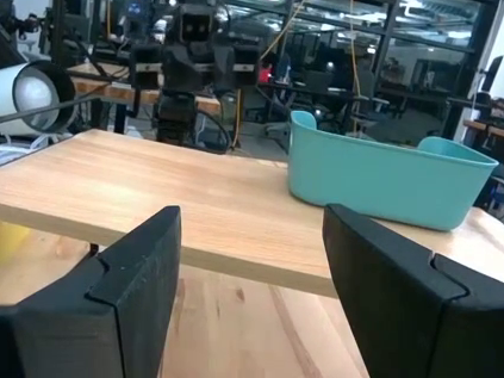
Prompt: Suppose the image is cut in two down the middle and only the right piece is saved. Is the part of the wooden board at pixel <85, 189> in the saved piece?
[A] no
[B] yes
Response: A

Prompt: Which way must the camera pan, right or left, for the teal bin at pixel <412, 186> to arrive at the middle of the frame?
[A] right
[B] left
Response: A

